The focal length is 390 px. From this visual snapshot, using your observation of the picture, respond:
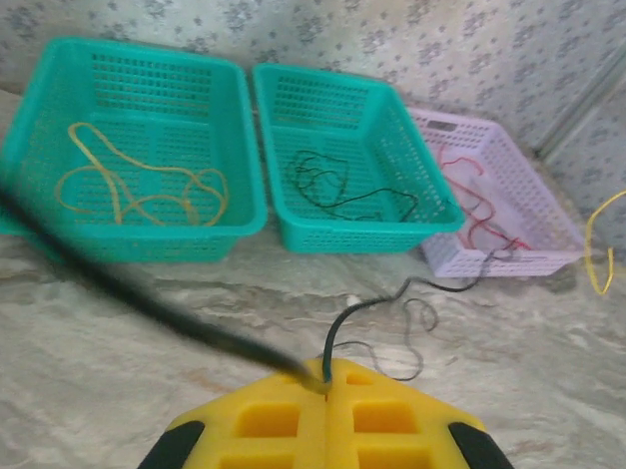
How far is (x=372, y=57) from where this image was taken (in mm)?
697

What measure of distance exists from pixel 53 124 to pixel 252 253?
0.294 m

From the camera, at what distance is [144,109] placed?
62.5 centimetres

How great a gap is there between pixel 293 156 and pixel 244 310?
0.305 meters

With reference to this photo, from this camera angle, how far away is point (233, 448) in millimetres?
59

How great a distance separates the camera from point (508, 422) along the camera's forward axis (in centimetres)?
46.9

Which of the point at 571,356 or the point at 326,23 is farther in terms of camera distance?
the point at 326,23

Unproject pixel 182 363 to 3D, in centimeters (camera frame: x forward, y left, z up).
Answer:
(41.5, 13.8, -13.7)

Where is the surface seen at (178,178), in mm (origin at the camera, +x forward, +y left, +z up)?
(571, 195, 82)

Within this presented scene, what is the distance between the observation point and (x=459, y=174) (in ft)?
2.542

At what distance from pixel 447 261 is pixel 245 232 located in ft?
0.982

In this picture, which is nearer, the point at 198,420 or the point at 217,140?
the point at 198,420

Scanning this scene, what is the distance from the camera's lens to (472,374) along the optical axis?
19.63 inches

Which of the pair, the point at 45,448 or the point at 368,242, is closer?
the point at 45,448

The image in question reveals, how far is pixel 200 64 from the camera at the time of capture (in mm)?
599

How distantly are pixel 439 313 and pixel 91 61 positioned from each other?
61.4 cm

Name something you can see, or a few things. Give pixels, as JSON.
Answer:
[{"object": "thin black cable", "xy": [328, 349]}]

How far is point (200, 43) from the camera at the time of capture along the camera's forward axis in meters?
0.619
